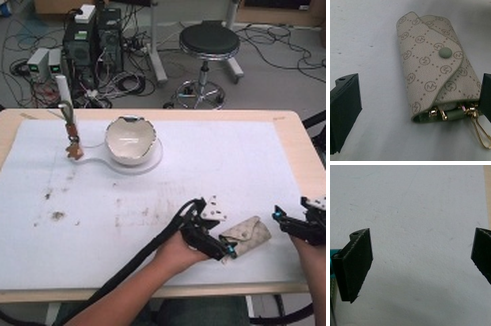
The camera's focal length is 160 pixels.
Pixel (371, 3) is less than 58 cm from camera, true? yes
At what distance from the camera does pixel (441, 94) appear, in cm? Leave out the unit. 13.0
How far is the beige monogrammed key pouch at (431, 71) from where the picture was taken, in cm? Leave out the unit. 13.9
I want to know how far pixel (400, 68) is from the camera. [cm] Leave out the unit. 16.9
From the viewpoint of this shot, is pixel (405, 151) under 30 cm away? yes
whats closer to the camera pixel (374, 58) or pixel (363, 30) pixel (374, 58)
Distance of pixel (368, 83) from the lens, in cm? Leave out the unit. 15.2
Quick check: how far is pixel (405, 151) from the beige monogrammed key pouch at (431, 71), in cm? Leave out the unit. 6.9
